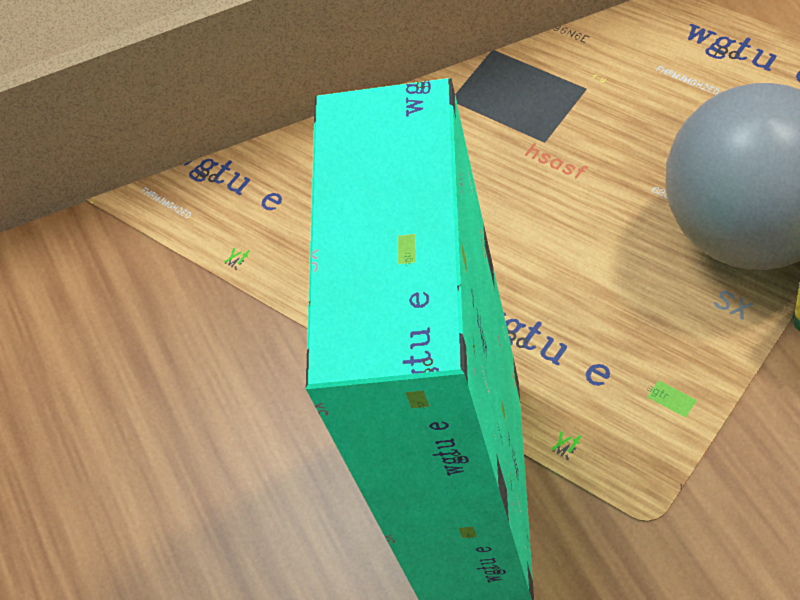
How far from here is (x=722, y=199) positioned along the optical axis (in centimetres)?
42.5

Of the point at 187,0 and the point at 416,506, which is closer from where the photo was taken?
the point at 416,506

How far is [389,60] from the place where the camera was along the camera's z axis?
53.5 centimetres

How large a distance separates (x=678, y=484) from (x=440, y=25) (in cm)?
21.8

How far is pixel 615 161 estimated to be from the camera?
506 mm

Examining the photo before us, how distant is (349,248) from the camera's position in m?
0.298

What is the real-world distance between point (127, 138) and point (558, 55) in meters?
0.187

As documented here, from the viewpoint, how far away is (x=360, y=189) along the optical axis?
307 millimetres

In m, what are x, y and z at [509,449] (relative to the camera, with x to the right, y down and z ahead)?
(0.033, 0.045, 0.381)

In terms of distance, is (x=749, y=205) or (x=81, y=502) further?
(x=81, y=502)

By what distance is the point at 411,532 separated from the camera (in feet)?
1.166

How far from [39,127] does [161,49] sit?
6.1 cm

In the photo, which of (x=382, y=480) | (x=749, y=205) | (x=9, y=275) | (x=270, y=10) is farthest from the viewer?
(x=9, y=275)

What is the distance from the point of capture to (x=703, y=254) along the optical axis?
0.476 m

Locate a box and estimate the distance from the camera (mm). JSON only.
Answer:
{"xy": [416, 341], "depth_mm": 281}

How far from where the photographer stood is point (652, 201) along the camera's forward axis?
1.617 ft

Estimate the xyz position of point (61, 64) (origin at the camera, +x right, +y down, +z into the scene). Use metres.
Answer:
(-0.132, -0.092, 0.487)

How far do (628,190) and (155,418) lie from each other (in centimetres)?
20.6
